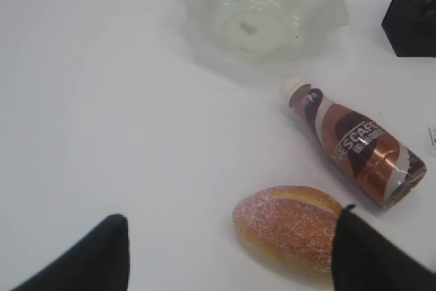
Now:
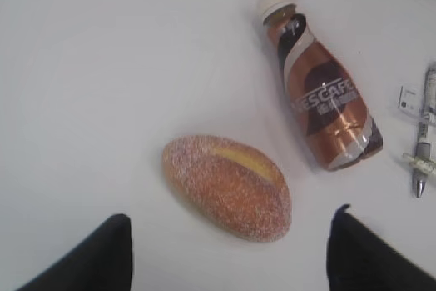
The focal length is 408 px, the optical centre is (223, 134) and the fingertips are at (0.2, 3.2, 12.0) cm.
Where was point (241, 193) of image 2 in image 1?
[307, 220]
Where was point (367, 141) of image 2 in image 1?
[407, 164]
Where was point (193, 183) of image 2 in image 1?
[263, 223]
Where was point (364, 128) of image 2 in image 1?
[400, 155]
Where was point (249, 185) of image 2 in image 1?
[311, 213]
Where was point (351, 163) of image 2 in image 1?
[401, 190]
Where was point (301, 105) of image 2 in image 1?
[340, 153]
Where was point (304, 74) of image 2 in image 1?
[333, 127]
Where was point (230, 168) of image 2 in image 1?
[291, 203]
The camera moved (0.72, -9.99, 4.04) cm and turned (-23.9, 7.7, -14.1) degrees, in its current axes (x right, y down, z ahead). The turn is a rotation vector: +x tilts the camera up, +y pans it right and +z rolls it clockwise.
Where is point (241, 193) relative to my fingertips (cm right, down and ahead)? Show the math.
Same point in image 1: (307, 220)
Lens distortion: small
Without the rotation = (307, 220) rotated by (23.9, -7.7, 14.1) degrees = (248, 60)
Shift in y = 60 - 193 = -133 px
Pixels from centre = 60 - 134 = -74 px
Depth = (focal length × move down - pixels from centre × move ahead) / shift = (408 × (-9.99) - (-74) × 4.04) / (-133) = (-4075.92 - (-298.96)) / (-133) = -3776.96 / (-133) = 28.4 cm
Right of the camera = (x - centre x) × depth / focal length = (241 - 223) × 28.4 / 408 = 1.3 cm
Down from the camera = (y - centre y) × depth / focal length = (193 - 134) × 28.4 / 408 = 4.1 cm
From the fingertips = (right, down, depth) - fingertips = (1.3, 4.1, 28.4) - (0.2, 3.2, 12.0) = (1.1, 0.9, 16.4) cm
Would the fingertips close on that exact spot? no
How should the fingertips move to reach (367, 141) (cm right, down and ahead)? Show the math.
Same point in image 1: (407, 164)
Lens distortion: small
Without the rotation = (407, 164) rotated by (23.9, -7.7, 14.1) degrees = (358, 31)
Shift in y = 31 - 141 = -110 px
Pixels from centre = 31 - 134 = -103 px
Depth = (focal length × move down - pixels from centre × move ahead) / shift = (408 × (-9.99) - (-103) × 4.04) / (-110) = (-4075.92 - (-416.12)) / (-110) = -3659.8 / (-110) = 33.3 cm
Right of the camera = (x - centre x) × depth / focal length = (367 - 223) × 33.3 / 408 = 11.8 cm
Down from the camera = (y - centre y) × depth / focal length = (141 - 134) × 33.3 / 408 = 0.6 cm
From the fingertips = (right, down, depth) - fingertips = (11.8, 0.6, 33.3) - (0.2, 3.2, 12.0) = (11.6, -2.6, 21.3) cm
Would the fingertips close on that exact spot? no
